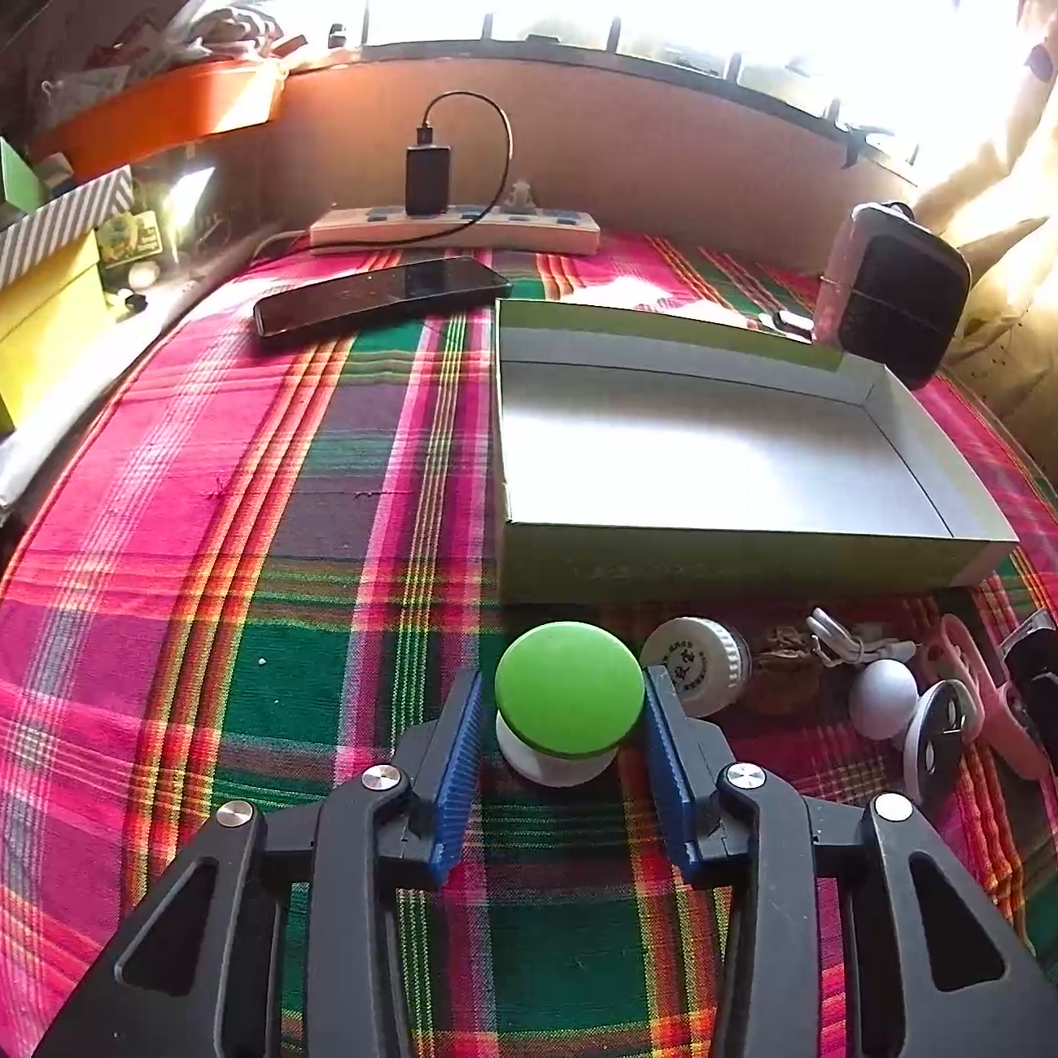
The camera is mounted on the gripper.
Q: Could you work out how the round green cap at [569, 692] must move to reach the charger at [427, 181], in terms of the camera's left/right, up/down and forward/back? No need to be exact.
A: Left by 0.11 metres; up by 0.34 metres; forward by 0.22 metres.
Q: The charger is fixed. To meet it, should the white round jar go farther from the camera or closer to the camera? Reply with one of those two words.
A: Farther.
Q: Quick check: is the round green cap at [569, 692] less than 0.01 metres wide? Return a boolean.
A: False
Q: Which side is the dark phone on compared to the white round jar in the image, right or left?
A: Left.
Q: To be placed on the dark phone, does the white round jar have to go down or up in the frame?
A: Up.
